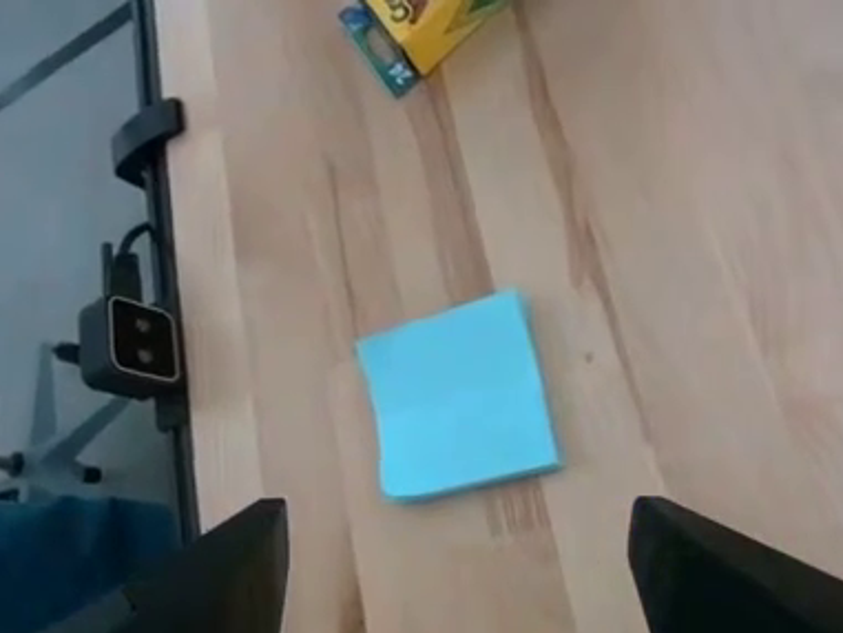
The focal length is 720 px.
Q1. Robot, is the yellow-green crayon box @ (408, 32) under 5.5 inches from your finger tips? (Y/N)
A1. N.

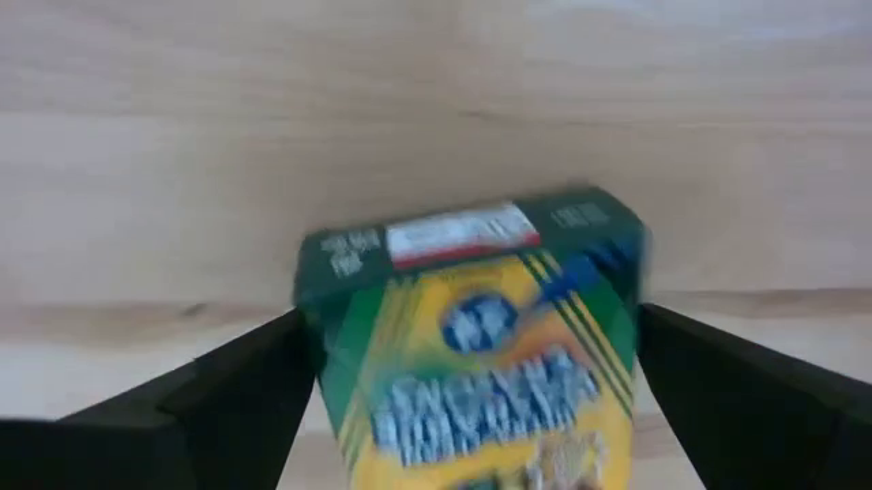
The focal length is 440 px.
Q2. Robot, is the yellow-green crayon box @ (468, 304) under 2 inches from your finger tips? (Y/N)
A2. Y.

